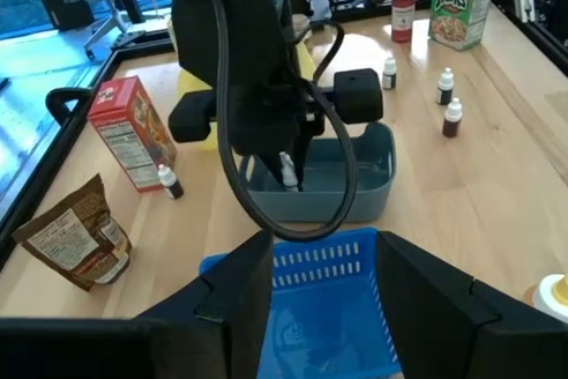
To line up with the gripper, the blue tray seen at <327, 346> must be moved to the left in this image.
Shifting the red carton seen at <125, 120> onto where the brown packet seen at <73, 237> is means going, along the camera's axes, 2.3 cm to the left, 11.5 cm down and 5.6 cm back.
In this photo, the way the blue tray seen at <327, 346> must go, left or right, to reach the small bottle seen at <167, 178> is left.
